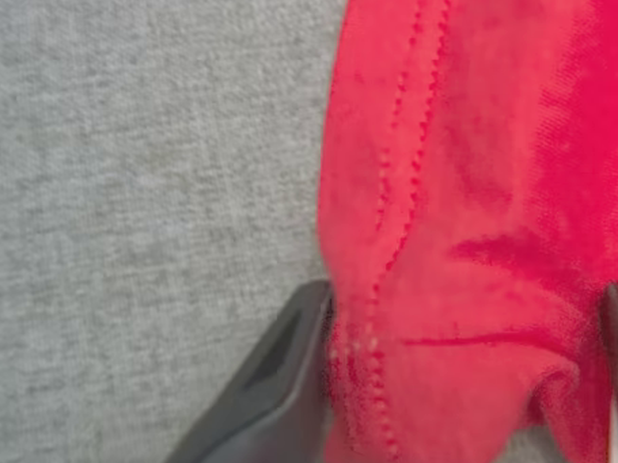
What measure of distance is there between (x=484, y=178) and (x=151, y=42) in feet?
0.188

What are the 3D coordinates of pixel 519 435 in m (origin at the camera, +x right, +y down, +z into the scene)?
(0.030, 0.030, 0.092)

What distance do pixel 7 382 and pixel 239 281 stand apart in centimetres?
3.4

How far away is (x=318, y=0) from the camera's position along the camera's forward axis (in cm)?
11.3

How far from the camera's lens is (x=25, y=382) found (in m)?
0.101

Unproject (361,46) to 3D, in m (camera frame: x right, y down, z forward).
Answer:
(0.009, -0.030, 0.110)

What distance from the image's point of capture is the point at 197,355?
3.90 inches

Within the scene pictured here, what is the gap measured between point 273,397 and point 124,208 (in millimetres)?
42

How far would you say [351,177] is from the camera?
0.103 m

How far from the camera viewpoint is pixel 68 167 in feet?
0.358

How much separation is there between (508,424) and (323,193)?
4.4 centimetres

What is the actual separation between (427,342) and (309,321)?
0.058ft

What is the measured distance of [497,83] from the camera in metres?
0.102

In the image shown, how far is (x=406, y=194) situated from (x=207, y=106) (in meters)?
0.034

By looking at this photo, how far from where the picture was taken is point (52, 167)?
0.109 meters

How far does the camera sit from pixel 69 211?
10.7 cm

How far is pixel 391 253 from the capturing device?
3.87 inches

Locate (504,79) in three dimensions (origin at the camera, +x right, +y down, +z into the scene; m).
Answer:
(0.030, -0.024, 0.101)
